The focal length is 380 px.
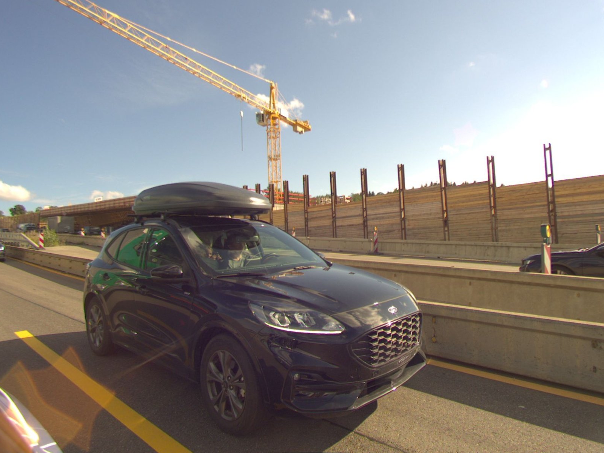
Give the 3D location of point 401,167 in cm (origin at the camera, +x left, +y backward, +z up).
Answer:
(-723, -2704, 420)

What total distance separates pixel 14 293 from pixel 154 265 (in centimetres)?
767

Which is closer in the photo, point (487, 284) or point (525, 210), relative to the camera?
point (487, 284)

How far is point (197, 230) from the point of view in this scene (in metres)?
4.40

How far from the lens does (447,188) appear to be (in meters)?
24.6

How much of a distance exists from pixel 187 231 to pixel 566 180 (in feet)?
73.7

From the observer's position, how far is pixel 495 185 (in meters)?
22.7

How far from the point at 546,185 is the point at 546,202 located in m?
0.92

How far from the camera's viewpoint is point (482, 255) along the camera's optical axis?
1572cm

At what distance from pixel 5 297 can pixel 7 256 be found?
53.9 feet

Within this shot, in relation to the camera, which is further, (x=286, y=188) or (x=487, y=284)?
(x=286, y=188)

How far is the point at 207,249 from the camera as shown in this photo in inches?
198

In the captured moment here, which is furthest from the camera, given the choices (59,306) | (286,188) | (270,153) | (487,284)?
(270,153)

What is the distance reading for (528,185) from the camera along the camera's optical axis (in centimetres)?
2141

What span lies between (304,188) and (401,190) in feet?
30.9

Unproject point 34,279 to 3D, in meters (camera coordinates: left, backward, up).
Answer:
(8.44, -12.23, -1.64)

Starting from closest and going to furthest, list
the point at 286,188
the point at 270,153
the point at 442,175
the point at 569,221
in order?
the point at 569,221 < the point at 442,175 < the point at 286,188 < the point at 270,153

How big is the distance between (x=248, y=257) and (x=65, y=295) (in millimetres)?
6631

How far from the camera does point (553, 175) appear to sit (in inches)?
811

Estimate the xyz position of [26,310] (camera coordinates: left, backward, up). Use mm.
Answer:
(5365, -7577, -1588)

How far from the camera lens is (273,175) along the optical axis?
251 ft

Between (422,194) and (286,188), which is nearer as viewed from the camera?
(422,194)

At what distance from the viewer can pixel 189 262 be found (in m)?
5.01
